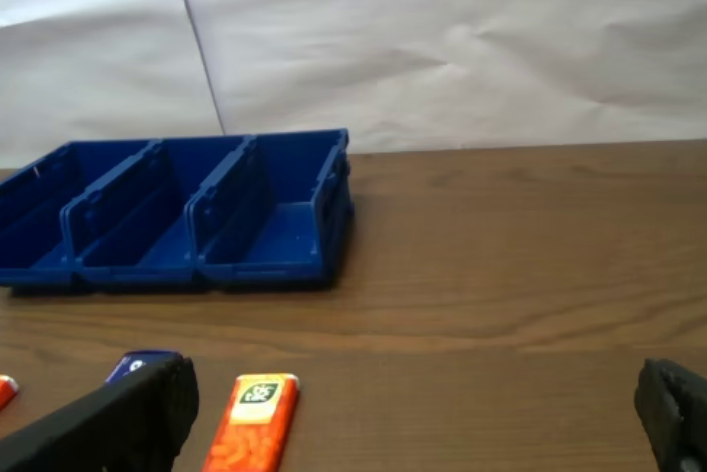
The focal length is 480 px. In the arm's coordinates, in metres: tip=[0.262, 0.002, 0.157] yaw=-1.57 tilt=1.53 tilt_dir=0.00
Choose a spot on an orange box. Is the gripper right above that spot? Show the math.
Orange box: pixel (247, 445)
Going straight down, the gripper lands: below the picture
Gap right in the picture: about -0.104 m
Gap up in the picture: about 0.081 m
Picture right, in the arm's axes = (cos(yaw), sin(yaw)) = (cos(-1.57), sin(-1.57)) = (0.001, -1.000)
Picture up, in the arm's axes = (-sin(yaw), cos(yaw)) = (1.000, 0.001)
Move = gap right * picture right + gap up * picture up = -0.104 * (0.001, -1.000) + 0.081 * (1.000, 0.001) = (0.081, 0.104) m
Goal = tip + move = (0.262, 0.002) + (0.081, 0.104) = (0.343, 0.106) m
Distance to move = sqrt(0.081^2 + 0.104^2) = 0.132 m
Lined up (within 0.02 m)? 0.132 >= 0.02, so no
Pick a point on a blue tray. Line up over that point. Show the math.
Blue tray: pixel (218, 209)
Going straight down, the gripper lands: below the picture
Gap right in the picture: about -0.176 m
Gap up in the picture: about 0.258 m
Picture right, in the arm's axes = (cos(yaw), sin(yaw)) = (cos(-1.57), sin(-1.57)) = (0.001, -1.000)
Picture up, in the arm's axes = (-sin(yaw), cos(yaw)) = (1.000, 0.001)
Move = gap right * picture right + gap up * picture up = -0.176 * (0.001, -1.000) + 0.258 * (1.000, 0.001) = (0.258, 0.176) m
Goal = tip + move = (0.262, 0.002) + (0.258, 0.176) = (0.520, 0.178) m
Distance to move = sqrt(0.258^2 + 0.176^2) = 0.312 m
Lined up before the move (within 0.02 m)? 0.312 >= 0.02, so no
